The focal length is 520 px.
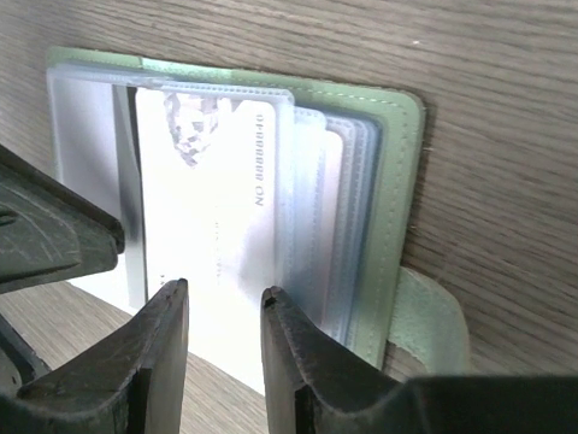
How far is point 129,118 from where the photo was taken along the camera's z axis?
17.0 centimetres

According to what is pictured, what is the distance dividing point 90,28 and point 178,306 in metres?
0.12

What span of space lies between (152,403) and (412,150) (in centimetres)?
8.0

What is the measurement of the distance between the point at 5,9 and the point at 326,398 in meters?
0.24

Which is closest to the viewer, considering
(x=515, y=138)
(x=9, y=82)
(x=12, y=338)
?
(x=515, y=138)

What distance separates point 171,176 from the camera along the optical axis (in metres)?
0.16

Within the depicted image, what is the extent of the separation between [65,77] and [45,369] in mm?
203

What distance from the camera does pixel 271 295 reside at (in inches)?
5.24

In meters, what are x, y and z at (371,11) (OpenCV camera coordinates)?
(0.018, -0.047, 0.123)

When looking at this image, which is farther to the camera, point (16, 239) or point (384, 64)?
point (16, 239)

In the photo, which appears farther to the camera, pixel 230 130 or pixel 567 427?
pixel 230 130

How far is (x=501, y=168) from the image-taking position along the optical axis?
0.375 feet

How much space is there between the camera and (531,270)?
0.12 meters

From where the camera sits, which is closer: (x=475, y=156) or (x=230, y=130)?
(x=475, y=156)

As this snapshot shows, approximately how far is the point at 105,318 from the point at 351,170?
6.45 inches

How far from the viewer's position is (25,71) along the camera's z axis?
0.757ft

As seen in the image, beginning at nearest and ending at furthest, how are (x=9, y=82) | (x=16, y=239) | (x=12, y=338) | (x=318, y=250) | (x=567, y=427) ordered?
(x=567, y=427)
(x=318, y=250)
(x=16, y=239)
(x=9, y=82)
(x=12, y=338)

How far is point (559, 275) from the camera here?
11.2cm

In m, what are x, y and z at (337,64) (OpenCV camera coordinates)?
(0.012, -0.037, 0.131)

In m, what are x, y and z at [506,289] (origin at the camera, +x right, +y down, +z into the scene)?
(0.047, 0.016, 0.120)

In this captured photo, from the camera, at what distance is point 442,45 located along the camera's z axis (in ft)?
0.38

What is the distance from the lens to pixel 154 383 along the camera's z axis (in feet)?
0.27
